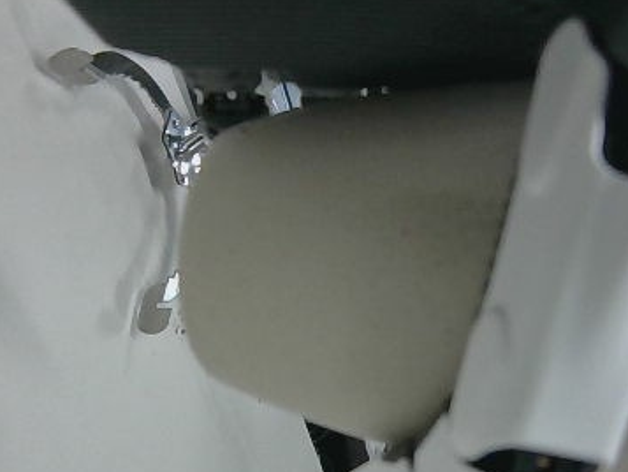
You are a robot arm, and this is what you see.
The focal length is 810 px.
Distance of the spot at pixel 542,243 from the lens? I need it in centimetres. Estimated at 7.9 cm.
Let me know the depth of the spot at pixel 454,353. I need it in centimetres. It's 10.3 cm away.
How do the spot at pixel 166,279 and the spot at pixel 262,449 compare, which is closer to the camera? That's the spot at pixel 166,279.
